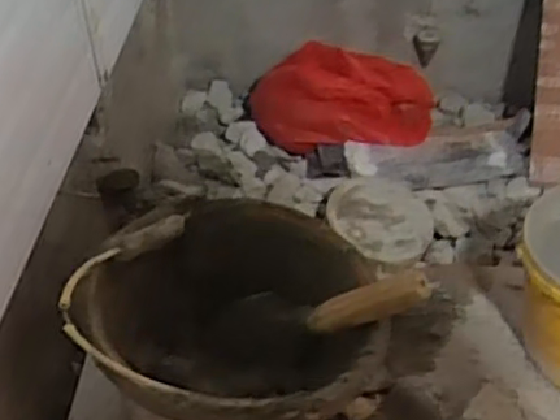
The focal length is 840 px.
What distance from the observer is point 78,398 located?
0.909m

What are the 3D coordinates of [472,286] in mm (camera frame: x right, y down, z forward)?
(262, 104, 1141)

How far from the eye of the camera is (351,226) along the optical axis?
119.2cm

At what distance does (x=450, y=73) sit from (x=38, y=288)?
80.9 centimetres

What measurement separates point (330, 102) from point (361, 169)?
120 millimetres

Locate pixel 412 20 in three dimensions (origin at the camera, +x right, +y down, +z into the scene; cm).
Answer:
(21.5, -30.8, 136.1)

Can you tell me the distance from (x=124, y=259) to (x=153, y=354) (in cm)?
12.4

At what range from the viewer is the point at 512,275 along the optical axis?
3.785ft

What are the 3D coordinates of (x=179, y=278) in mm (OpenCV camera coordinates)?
(-103, 71, 863)

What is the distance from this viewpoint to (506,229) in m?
1.243

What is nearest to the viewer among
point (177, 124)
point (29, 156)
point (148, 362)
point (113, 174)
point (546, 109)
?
point (148, 362)

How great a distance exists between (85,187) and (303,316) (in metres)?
0.373

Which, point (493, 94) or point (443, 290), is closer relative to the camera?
point (443, 290)

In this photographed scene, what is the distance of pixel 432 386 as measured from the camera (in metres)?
1.030

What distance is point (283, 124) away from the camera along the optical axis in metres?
1.373

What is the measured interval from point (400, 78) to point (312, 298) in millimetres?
578

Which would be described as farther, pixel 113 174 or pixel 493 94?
pixel 493 94

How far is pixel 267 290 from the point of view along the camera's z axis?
901 millimetres

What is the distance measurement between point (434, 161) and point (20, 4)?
2.442 ft

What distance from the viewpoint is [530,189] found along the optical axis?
50.33 inches

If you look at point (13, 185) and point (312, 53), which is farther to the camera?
point (312, 53)

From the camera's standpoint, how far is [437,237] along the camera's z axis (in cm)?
124.3

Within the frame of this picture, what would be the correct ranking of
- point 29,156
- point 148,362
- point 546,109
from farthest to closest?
1. point 546,109
2. point 29,156
3. point 148,362
